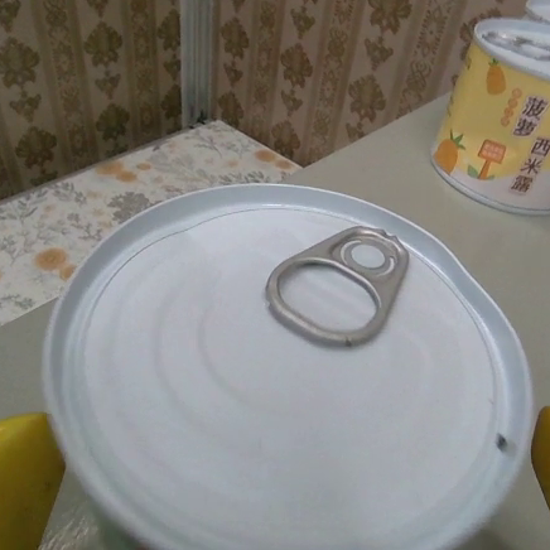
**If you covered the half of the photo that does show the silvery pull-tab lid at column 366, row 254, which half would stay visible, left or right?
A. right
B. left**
B.

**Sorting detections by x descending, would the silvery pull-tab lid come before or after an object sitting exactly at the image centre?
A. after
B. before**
B.

